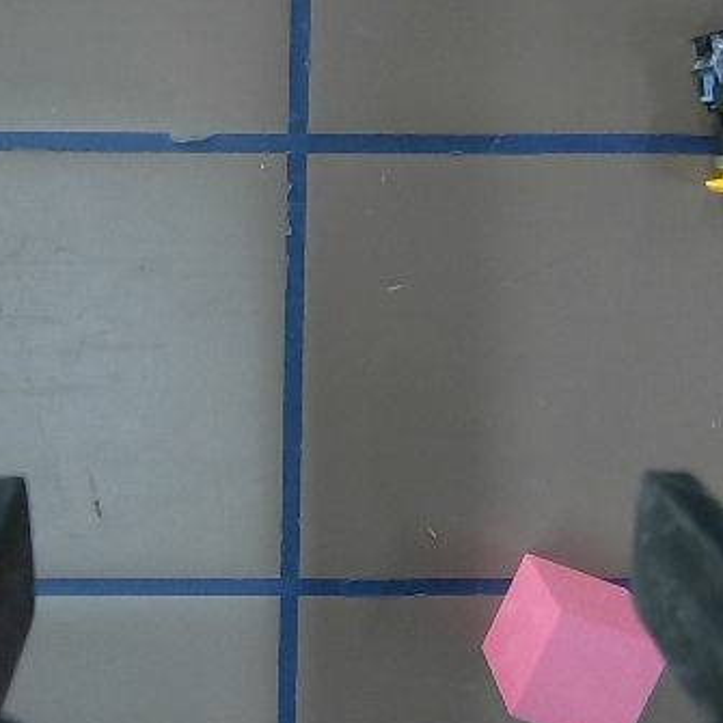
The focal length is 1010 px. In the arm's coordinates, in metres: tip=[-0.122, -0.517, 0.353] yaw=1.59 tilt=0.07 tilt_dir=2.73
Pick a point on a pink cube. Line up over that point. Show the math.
Pink cube: pixel (570, 652)
Where the gripper would land: (277, 231)
Offset right in the image ≈ 0.133 m
Offset up in the image ≈ -0.196 m
Image right, in the arm's axes = (cos(yaw), sin(yaw)) = (cos(1.59), sin(1.59)) = (-0.019, 1.000)
Image up, in the arm's axes = (-sin(yaw), cos(yaw)) = (-1.000, -0.019)
Move = offset right · image right + offset up · image up = 0.133 · (-0.019, 1.000) + (-0.196) · (-1.000, -0.019) = (0.193, 0.137) m
Target = tip + move = (-0.122, -0.517) + (0.193, 0.137) = (0.071, -0.380) m
Length of the move = √(0.193² + 0.137²) = 0.237 m
Lined up to begin with (within 0.02 m)? 0.237 ≥ 0.02, so no
